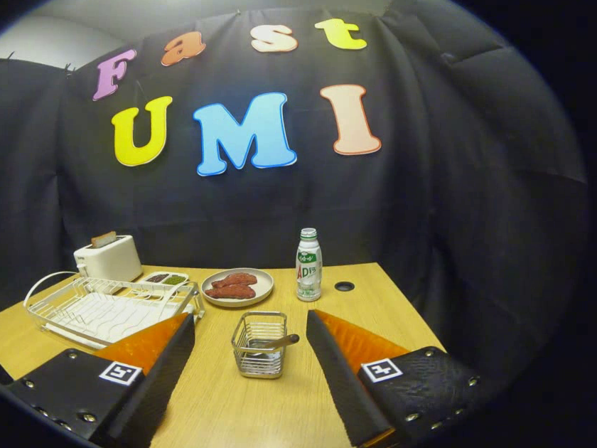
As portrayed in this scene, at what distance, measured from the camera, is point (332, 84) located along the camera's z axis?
27.09 inches

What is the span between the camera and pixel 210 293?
0.568 metres

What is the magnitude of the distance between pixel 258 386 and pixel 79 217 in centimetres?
112.9

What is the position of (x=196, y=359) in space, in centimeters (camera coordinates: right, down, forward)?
(-16.9, 28.4, 32.2)

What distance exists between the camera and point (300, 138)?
2.380 feet

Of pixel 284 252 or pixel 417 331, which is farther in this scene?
pixel 284 252

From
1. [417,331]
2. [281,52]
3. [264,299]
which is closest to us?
[417,331]

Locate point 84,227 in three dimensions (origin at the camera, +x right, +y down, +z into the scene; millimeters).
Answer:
(-988, 20, 752)

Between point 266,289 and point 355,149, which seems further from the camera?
point 355,149

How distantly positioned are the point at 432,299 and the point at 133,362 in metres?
0.980

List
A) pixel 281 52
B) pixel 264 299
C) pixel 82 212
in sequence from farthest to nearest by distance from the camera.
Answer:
pixel 82 212 > pixel 281 52 > pixel 264 299

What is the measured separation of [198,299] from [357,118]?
0.795 m

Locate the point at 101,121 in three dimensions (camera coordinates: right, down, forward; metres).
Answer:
(-0.865, -0.558, 0.679)

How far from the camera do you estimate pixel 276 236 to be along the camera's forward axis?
2.601ft

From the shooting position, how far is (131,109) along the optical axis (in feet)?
2.244

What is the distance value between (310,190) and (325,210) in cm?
9.2

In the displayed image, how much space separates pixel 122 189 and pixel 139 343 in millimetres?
945

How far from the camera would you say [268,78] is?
2.248ft

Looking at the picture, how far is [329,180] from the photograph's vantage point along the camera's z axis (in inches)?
29.65

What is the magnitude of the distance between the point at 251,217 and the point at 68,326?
695 millimetres

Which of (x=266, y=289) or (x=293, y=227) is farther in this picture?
(x=293, y=227)

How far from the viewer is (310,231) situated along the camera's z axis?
53.8 centimetres

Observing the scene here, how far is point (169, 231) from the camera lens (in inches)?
30.98
